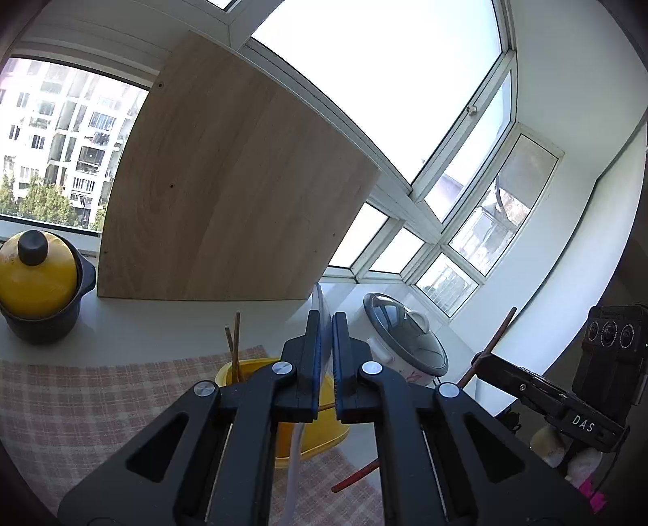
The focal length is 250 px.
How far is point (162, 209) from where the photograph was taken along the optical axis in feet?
0.987

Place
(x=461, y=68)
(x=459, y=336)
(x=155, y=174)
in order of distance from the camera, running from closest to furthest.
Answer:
(x=155, y=174)
(x=461, y=68)
(x=459, y=336)

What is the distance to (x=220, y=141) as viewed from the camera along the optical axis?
12.14 inches

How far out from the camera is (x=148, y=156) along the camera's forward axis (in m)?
0.245

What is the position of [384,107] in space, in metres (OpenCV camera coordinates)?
(0.173, -0.429, 0.612)

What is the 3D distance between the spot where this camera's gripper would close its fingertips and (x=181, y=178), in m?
0.298

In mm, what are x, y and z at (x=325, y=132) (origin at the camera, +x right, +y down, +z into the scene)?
(2, -231, 426)

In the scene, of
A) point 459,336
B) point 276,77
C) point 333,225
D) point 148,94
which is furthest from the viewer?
point 459,336

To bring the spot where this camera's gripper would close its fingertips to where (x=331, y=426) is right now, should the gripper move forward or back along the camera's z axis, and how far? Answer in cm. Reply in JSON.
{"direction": "forward", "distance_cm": 11.7}

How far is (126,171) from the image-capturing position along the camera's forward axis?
233 mm

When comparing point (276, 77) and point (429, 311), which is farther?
point (429, 311)

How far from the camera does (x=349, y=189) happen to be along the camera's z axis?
22.33 inches

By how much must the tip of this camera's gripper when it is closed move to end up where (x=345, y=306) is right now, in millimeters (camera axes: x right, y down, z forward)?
(69, 132, 694)

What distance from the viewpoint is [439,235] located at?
1.517 meters

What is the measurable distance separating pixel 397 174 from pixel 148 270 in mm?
798

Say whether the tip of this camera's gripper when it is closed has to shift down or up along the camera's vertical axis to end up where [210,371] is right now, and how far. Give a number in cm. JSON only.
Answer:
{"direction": "down", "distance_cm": 14.2}

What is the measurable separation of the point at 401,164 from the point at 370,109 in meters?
0.304

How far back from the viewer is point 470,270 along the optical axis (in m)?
1.462

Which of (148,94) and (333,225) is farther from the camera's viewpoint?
(333,225)

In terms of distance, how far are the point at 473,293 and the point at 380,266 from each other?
68.2 centimetres

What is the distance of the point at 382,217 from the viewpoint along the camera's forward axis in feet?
3.261

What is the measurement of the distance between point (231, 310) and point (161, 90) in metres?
0.418

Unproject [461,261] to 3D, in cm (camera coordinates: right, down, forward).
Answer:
(92.5, 3.1, 151.1)

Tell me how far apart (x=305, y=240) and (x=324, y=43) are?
0.449 meters

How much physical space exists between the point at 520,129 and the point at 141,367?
219.0cm

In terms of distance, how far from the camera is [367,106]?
22.63 inches

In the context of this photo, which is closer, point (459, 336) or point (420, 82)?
point (420, 82)
